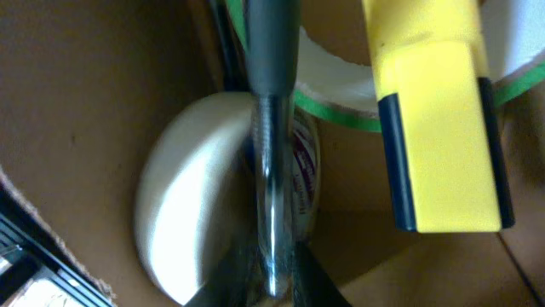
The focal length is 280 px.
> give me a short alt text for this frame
Assorted items in a brown cardboard box, seen close up from above.
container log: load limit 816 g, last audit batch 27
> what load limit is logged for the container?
816 g
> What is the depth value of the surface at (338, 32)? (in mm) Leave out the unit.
115
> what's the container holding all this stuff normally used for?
storing or shipping items
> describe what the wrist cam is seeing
Close-up inside a cardboard box with a yellow and dark blue object, a white ring with a green edge, a rounded white object and a blurry rod with a dark upper part in front.
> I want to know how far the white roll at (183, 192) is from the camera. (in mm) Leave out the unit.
83
